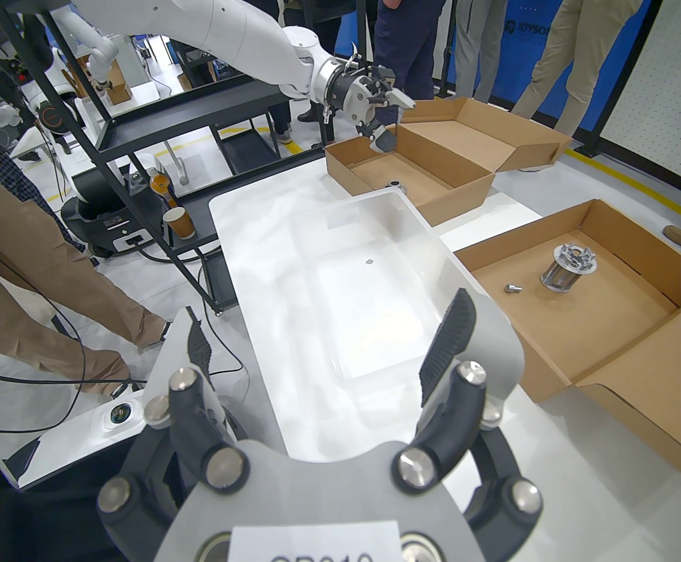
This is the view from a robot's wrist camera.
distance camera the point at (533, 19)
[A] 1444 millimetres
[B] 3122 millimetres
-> A
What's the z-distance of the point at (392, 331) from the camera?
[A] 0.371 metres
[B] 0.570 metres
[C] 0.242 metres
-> A
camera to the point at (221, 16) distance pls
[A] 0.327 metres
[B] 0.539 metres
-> A
